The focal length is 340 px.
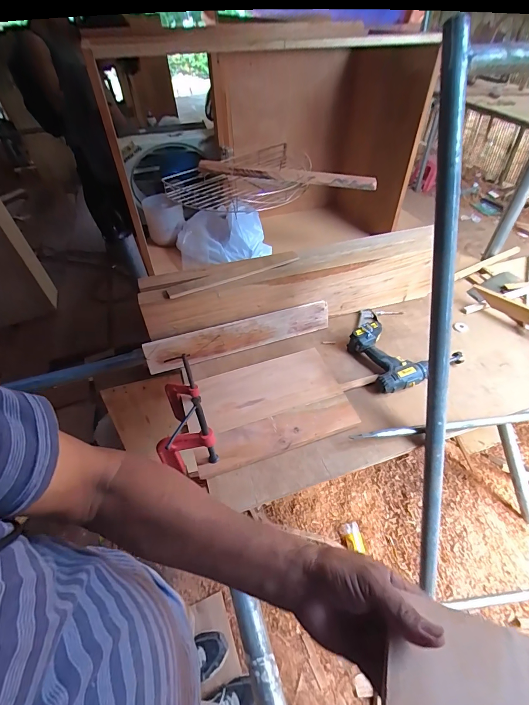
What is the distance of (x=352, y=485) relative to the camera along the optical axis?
4.480ft

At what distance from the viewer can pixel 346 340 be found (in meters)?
1.009

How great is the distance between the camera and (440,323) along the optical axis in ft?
2.240

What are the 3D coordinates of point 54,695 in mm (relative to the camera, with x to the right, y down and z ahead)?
(-130, 212, 208)

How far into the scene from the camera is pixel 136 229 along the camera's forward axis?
1.064 m

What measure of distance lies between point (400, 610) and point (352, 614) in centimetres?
4.3

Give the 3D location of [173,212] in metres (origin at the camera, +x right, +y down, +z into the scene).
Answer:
(-0.339, -0.520, 1.249)

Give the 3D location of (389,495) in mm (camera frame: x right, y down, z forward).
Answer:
(500, 570, 1340)

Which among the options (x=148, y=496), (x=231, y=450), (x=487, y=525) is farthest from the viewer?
(x=487, y=525)

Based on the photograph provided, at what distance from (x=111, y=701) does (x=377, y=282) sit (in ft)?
3.399

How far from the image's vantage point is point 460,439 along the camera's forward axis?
5.313 ft

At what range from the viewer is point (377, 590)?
0.914 feet

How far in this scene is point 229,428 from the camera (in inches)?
31.45

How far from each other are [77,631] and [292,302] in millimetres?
841

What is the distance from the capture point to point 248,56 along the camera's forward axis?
2.662ft

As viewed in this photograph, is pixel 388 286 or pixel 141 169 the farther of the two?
pixel 141 169

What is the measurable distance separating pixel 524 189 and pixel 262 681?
143.6 cm

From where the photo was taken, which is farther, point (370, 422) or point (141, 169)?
point (141, 169)

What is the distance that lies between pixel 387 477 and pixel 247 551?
4.202ft

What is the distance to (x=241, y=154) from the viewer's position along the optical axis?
4.208ft

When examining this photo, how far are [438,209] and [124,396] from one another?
1.165 m

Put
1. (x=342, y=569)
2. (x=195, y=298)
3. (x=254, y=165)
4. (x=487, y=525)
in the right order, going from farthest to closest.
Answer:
(x=254, y=165) > (x=487, y=525) > (x=195, y=298) > (x=342, y=569)

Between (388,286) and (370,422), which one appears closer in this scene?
(370,422)
